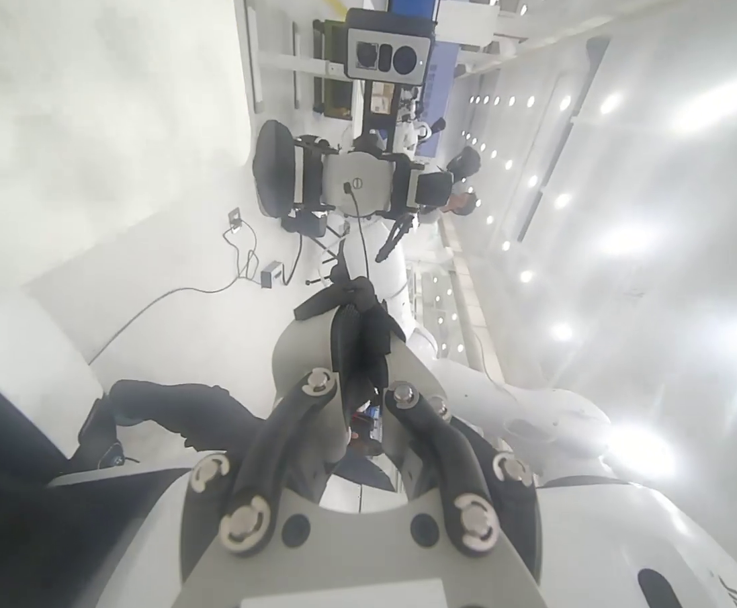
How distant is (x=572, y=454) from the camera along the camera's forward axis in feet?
1.407

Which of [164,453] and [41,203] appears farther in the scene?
[164,453]

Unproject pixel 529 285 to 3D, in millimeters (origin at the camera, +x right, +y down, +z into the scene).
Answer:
(3021, -319, 5647)

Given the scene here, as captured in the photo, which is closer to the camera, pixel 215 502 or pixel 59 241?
pixel 215 502

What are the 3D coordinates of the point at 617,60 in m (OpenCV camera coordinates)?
(3.576, -3.477, 4.456)

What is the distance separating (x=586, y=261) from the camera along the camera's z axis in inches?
181.16

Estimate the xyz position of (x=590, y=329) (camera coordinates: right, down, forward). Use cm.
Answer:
(329.8, 39.5, 442.3)

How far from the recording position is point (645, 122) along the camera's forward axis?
3.993 meters

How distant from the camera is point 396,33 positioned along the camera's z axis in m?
0.227

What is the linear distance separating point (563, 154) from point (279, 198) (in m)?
6.534

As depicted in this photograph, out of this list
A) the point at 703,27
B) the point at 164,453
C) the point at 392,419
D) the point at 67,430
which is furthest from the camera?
the point at 703,27

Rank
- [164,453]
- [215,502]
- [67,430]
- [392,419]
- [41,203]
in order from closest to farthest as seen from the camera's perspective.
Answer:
[215,502]
[392,419]
[41,203]
[67,430]
[164,453]

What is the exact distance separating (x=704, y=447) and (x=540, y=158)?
4.993 metres

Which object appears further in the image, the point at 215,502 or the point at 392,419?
the point at 392,419

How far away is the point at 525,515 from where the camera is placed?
0.063m

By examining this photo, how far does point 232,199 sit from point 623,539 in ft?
6.272

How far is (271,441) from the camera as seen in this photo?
0.074 m

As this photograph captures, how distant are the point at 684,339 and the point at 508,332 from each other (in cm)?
257.8

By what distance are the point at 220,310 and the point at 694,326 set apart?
470.0 cm

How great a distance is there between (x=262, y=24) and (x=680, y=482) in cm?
555.7

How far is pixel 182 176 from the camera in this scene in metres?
0.347

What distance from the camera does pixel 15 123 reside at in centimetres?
19.5

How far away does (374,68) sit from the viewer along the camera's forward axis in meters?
0.243
